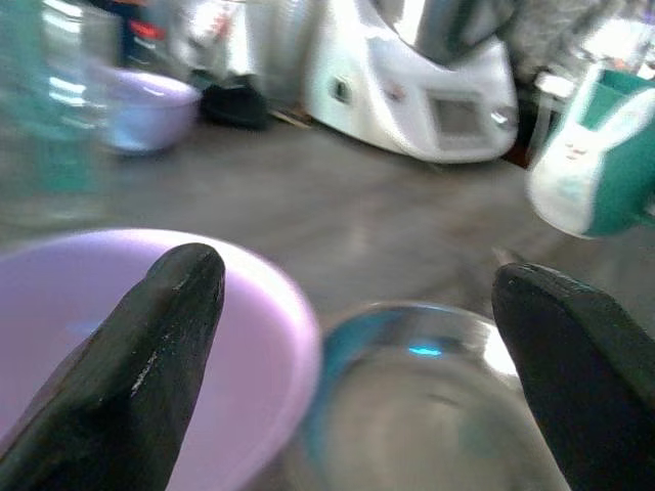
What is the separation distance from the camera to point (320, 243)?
1.131 feet

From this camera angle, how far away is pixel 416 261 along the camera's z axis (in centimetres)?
34.6

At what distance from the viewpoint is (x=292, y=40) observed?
0.623 meters

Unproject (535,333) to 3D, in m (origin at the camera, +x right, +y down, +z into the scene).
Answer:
(0.041, 0.018, 0.083)

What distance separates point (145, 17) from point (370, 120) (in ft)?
0.966

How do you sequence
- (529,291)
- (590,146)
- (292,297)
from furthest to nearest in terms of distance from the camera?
1. (590,146)
2. (292,297)
3. (529,291)

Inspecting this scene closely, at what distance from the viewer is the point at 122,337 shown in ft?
0.205

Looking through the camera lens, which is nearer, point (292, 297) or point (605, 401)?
point (605, 401)

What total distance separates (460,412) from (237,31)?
0.535 metres

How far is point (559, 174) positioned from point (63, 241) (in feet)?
0.894

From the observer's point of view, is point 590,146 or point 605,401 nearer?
point 605,401

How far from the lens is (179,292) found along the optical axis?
0.244ft

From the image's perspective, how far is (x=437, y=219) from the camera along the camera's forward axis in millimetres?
426

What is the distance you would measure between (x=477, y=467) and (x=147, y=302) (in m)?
0.184

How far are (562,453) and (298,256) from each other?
0.258 metres

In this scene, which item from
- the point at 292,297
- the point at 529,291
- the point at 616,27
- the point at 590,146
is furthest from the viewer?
the point at 616,27

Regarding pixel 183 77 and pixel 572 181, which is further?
pixel 183 77

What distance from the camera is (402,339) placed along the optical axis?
9.30 inches

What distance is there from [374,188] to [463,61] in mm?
257

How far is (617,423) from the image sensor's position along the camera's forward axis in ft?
0.202

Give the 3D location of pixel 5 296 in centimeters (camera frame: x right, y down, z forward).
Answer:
(-12.7, 2.0, 15.9)

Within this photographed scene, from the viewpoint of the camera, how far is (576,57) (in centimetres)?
77.5

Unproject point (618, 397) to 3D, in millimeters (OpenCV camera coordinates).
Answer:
(43, 23, 61)
